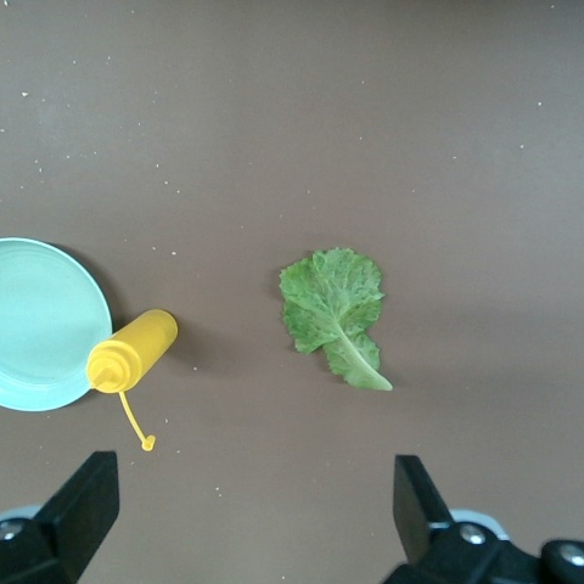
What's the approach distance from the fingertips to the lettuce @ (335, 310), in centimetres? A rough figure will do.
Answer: Roughly 35 cm.
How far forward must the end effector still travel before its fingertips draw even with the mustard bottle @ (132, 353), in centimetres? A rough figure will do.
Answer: It's 24 cm.
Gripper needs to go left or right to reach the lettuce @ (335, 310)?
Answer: Right, I think.
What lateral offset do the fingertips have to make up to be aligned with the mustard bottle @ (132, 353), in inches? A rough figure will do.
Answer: Something like 5 in left.
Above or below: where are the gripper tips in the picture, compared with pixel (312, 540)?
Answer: The gripper tips appear above pixel (312, 540) in the picture.
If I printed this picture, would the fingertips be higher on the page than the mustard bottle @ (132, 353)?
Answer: No.
